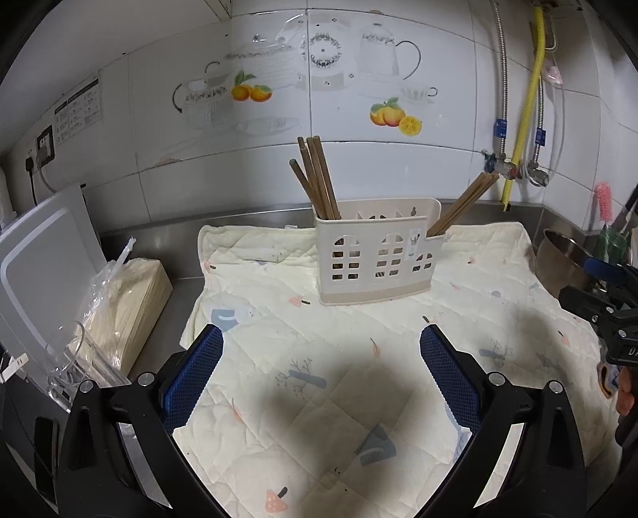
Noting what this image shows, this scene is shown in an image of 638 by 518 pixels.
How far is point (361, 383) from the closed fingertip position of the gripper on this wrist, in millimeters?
173

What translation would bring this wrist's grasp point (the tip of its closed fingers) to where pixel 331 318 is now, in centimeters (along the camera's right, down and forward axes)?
(1.5, 5.3, 21.5)

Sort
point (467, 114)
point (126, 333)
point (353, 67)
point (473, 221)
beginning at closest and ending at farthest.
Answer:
point (126, 333) < point (353, 67) < point (467, 114) < point (473, 221)

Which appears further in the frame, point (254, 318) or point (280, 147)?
point (280, 147)

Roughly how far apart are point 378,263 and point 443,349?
0.835 ft

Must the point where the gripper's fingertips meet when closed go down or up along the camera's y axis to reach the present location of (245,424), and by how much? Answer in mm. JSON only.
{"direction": "down", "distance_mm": 142}

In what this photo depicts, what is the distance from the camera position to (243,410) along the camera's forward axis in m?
0.222

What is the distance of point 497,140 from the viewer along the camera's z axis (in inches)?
14.38

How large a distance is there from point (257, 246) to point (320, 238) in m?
0.140

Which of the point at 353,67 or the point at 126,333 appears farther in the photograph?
the point at 353,67

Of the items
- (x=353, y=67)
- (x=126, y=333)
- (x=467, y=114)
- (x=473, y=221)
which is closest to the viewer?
(x=126, y=333)

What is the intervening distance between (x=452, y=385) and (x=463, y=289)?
1.216ft

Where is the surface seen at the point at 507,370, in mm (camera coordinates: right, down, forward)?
(250, 152, 232)

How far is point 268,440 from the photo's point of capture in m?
0.194

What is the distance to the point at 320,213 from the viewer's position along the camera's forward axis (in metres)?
0.285

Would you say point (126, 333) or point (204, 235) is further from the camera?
point (204, 235)

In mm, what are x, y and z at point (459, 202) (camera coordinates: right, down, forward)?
(177, -71, 274)

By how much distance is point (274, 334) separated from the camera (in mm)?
320

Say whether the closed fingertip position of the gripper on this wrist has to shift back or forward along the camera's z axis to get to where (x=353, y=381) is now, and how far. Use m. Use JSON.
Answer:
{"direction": "forward", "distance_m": 0.127}

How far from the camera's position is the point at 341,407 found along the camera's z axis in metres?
0.230

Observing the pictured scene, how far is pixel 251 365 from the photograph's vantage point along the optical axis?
0.276m

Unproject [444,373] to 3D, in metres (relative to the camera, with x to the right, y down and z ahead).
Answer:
(0.049, 0.046, 0.081)

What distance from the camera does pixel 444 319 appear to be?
0.327m

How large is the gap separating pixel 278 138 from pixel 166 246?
0.942 ft

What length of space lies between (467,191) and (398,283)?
0.174 meters

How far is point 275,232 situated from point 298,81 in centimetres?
25.4

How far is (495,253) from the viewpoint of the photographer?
46.0 centimetres
